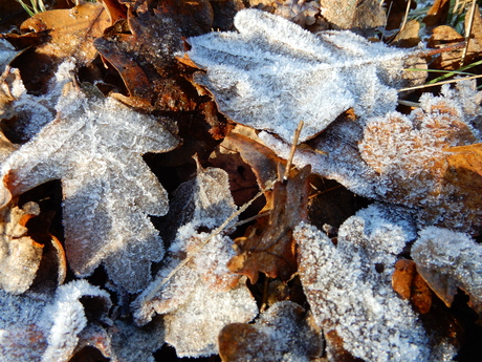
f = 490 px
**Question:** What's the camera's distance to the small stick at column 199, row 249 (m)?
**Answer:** Depth: 0.192 m.

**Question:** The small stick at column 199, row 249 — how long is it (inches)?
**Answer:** Around 2.4 in, longest side.

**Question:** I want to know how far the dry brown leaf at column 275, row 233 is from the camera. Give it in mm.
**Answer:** Depth: 179 mm.

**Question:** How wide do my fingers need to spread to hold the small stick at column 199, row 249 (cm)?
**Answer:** About 0.2 cm.

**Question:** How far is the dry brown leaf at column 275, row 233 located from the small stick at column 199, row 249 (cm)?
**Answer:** Roughly 3.2 cm in a straight line.

